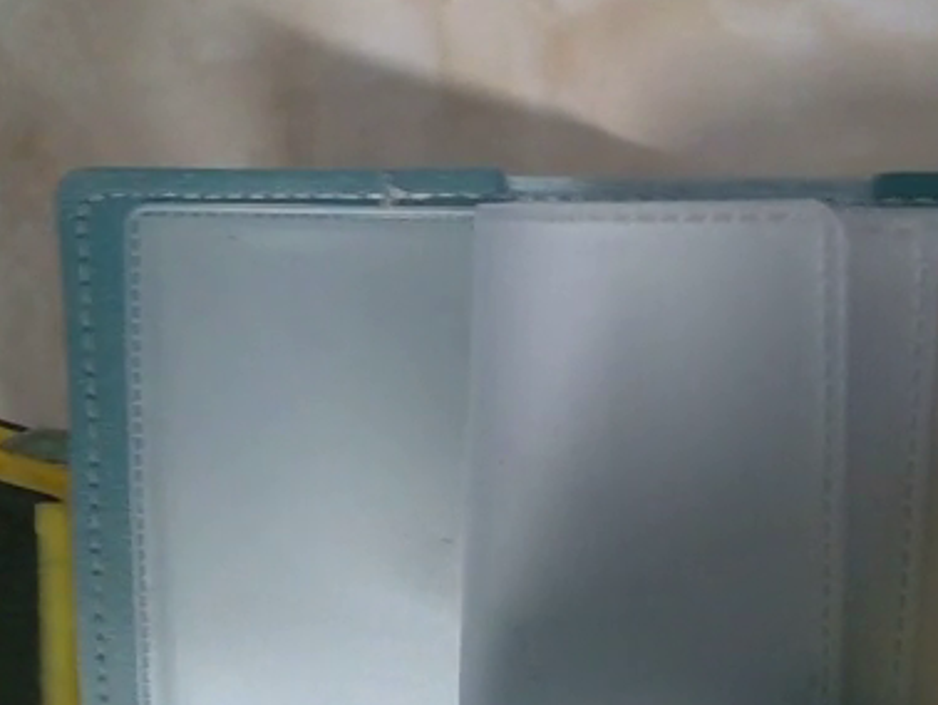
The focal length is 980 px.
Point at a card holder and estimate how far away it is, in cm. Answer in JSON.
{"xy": [653, 569], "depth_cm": 9.6}
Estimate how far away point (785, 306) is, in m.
0.09
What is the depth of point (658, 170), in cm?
11.6
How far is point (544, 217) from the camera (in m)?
0.10
